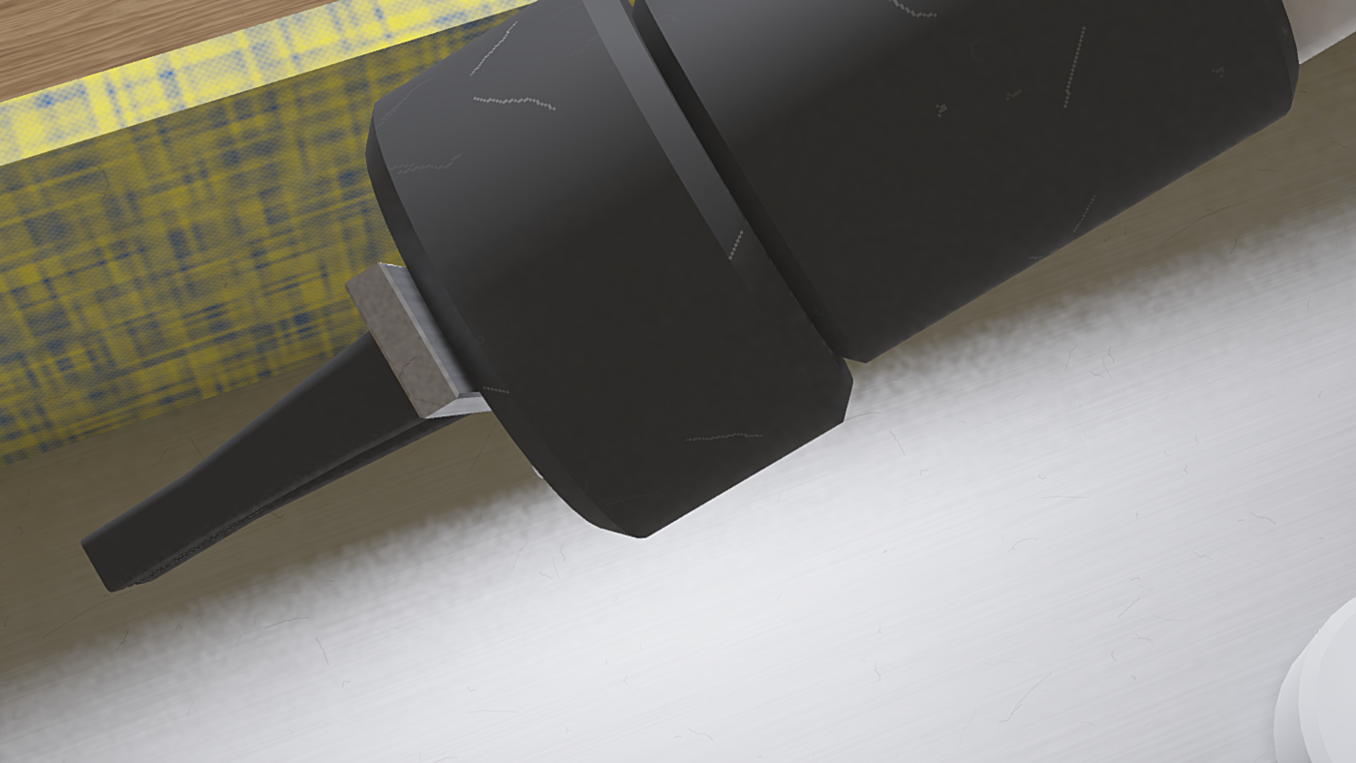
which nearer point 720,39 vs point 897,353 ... point 720,39
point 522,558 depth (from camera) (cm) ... 67.7
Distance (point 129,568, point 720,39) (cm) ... 11.7
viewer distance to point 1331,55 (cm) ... 77.8
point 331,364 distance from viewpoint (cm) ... 29.6
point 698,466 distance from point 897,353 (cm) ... 43.1
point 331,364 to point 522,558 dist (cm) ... 38.6
